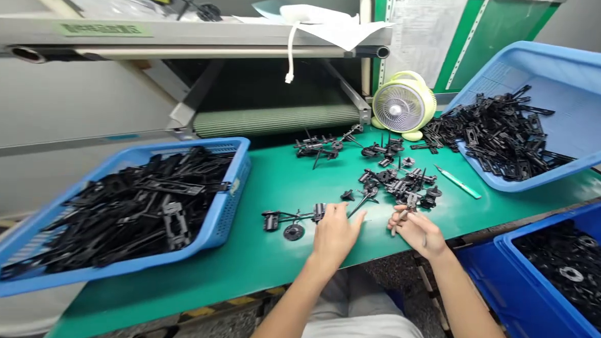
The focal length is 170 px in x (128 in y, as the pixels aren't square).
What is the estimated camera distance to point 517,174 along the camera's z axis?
260 mm

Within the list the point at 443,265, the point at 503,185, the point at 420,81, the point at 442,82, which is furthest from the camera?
the point at 442,82

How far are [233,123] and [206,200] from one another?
28.6 centimetres

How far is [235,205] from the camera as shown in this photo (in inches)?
18.51

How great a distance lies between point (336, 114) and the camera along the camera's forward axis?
0.497 meters

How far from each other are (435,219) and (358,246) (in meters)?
0.195

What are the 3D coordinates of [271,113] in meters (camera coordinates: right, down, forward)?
(-0.074, -0.209, 0.551)

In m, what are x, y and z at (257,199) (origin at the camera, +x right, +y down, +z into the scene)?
(-0.087, 0.093, 0.476)

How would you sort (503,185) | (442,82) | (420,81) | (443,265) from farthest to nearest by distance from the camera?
(442,82)
(420,81)
(503,185)
(443,265)

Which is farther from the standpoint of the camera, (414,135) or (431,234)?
(414,135)

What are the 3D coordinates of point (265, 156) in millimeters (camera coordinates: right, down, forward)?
(-97, -55, 619)

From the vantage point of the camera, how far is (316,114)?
19.89 inches

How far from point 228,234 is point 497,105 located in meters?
0.879

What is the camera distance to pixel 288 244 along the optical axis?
379 millimetres

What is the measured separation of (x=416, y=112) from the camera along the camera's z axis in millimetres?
402

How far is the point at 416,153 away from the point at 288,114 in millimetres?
427

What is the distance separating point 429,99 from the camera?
0.358 metres

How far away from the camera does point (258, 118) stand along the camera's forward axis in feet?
1.826

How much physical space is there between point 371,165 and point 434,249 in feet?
0.997

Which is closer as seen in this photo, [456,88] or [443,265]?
[443,265]

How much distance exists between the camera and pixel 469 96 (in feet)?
1.290

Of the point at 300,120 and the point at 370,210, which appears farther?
the point at 300,120

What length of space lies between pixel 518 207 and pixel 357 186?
442 millimetres
